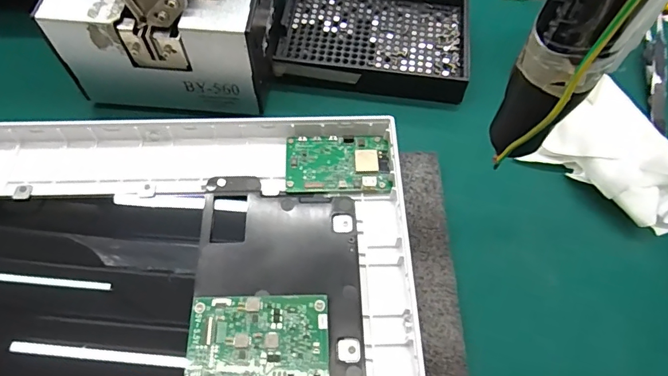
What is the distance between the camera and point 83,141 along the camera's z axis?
0.291 meters

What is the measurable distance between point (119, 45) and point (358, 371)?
22.6cm

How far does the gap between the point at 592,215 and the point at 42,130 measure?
1.160 ft

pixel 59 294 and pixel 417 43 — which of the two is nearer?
pixel 417 43

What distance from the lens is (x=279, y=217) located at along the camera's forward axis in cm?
26.3

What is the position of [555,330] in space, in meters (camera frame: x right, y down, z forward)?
(0.127, 0.082, 0.269)

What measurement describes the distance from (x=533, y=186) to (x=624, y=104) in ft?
0.264

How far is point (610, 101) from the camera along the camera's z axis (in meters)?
0.310

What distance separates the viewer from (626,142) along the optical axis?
29.7cm

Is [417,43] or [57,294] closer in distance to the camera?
[417,43]

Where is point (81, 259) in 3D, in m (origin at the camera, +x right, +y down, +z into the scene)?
(-0.635, 0.179, 1.133)

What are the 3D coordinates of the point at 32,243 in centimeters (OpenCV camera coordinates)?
(-69.5, 12.8, 103.5)

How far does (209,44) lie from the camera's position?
260 millimetres

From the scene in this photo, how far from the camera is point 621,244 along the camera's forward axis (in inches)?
11.34

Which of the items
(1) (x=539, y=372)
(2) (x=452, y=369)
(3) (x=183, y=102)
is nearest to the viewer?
(2) (x=452, y=369)

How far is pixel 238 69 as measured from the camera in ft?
0.909

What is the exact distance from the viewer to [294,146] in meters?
0.289

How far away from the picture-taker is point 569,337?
0.266 metres

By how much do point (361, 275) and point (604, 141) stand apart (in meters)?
0.181

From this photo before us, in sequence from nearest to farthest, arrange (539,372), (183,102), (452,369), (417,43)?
(452,369) → (539,372) → (183,102) → (417,43)

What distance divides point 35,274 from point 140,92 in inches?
40.46

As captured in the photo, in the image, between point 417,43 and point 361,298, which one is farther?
point 417,43

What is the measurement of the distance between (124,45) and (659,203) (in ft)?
1.112
